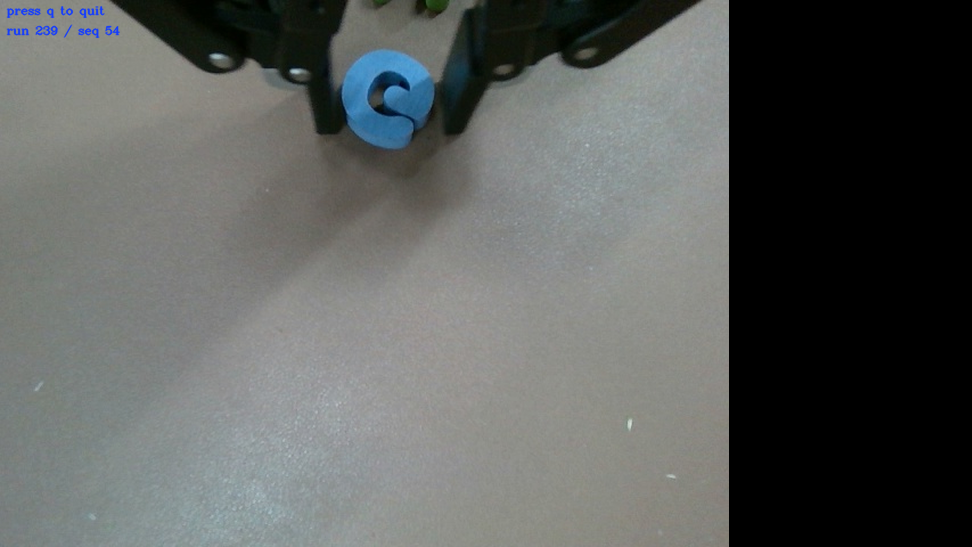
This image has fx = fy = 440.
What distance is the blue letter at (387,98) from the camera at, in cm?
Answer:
14.4
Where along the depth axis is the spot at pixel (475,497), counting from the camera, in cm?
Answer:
14.2
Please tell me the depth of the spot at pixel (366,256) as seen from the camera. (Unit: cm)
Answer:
15.1
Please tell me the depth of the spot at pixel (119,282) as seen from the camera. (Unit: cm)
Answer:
14.9
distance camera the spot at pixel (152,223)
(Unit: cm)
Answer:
15.1
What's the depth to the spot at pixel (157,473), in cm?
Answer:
14.2
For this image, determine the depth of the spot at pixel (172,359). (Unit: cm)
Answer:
14.6
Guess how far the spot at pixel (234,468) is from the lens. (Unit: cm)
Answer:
14.2
